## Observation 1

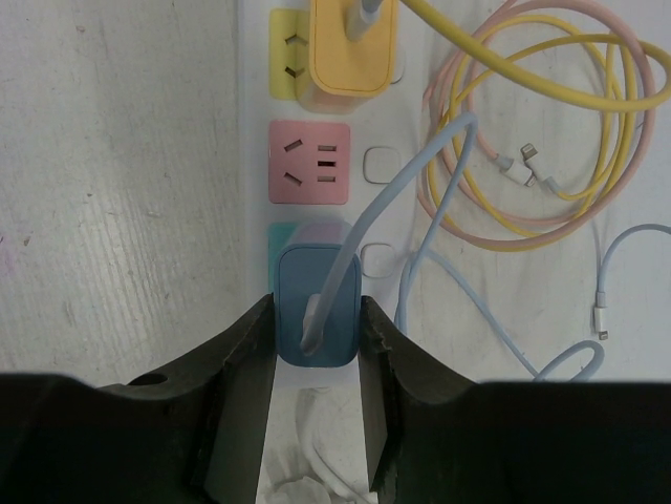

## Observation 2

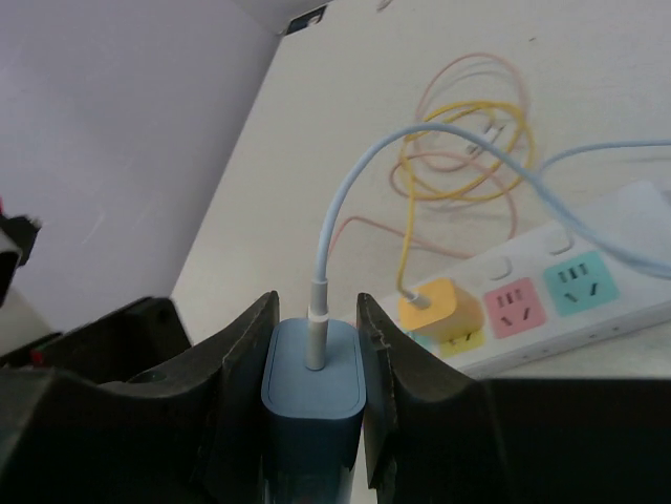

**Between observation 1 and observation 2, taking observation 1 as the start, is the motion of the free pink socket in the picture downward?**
yes

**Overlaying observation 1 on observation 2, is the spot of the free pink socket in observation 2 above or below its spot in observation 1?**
below

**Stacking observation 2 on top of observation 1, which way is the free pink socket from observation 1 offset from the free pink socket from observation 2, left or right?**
left

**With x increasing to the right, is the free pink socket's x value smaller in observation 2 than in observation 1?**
no

